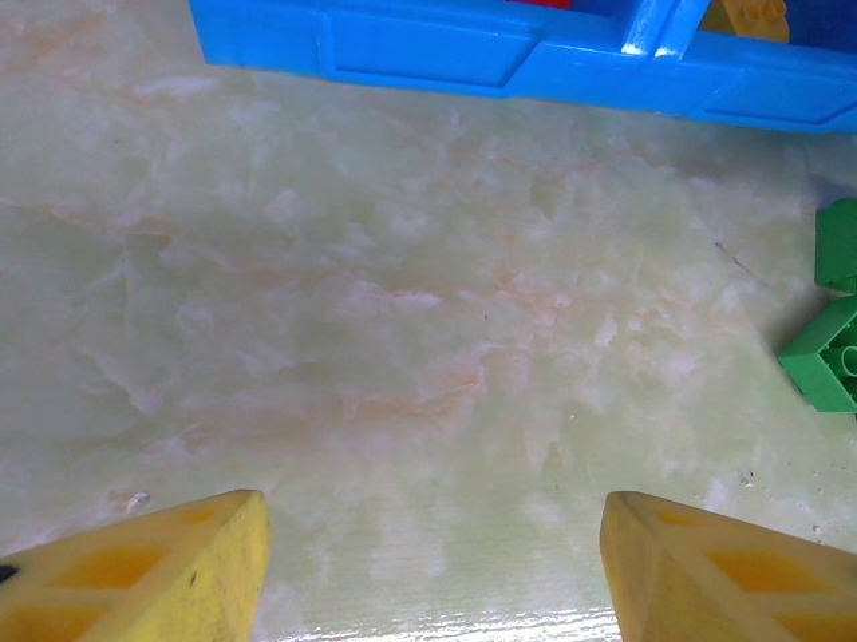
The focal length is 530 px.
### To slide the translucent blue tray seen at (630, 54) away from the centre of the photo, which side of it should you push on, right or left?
Left.

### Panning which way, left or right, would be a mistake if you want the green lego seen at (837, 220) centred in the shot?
Left.

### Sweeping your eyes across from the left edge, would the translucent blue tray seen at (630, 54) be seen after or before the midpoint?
After.

